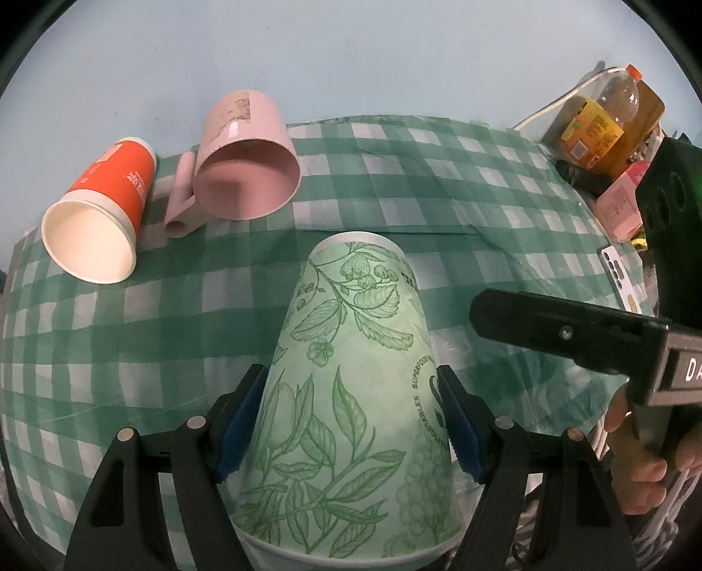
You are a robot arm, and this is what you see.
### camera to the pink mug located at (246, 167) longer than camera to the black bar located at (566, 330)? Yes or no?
yes

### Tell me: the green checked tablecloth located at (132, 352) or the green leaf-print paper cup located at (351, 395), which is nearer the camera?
green leaf-print paper cup

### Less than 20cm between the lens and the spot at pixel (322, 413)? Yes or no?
yes

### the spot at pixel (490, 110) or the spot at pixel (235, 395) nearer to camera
spot at pixel (235, 395)

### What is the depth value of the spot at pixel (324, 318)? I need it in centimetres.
9.7

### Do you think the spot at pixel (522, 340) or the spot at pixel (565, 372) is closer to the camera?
spot at pixel (522, 340)

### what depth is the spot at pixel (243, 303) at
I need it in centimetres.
16.7

